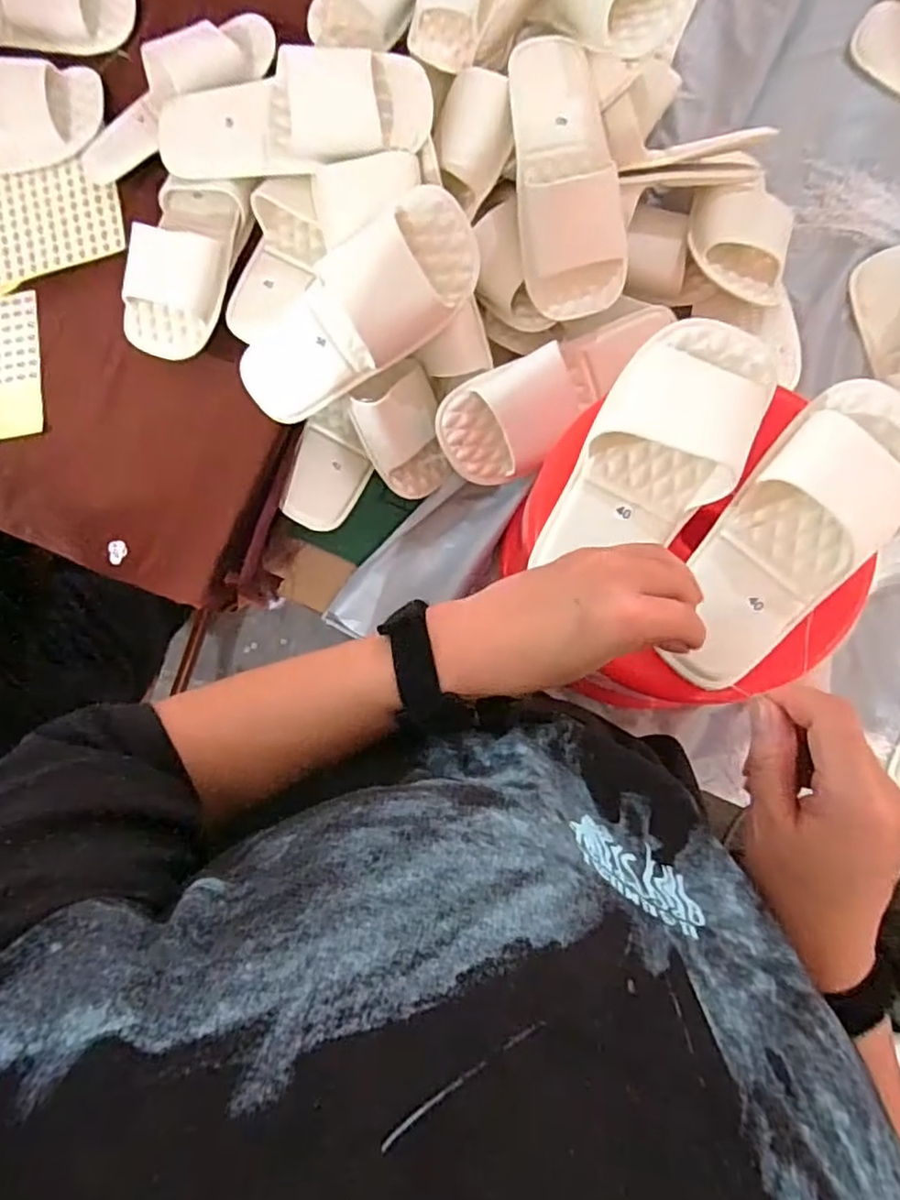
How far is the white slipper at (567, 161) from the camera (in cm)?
59.0
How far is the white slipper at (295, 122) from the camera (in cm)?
58.5
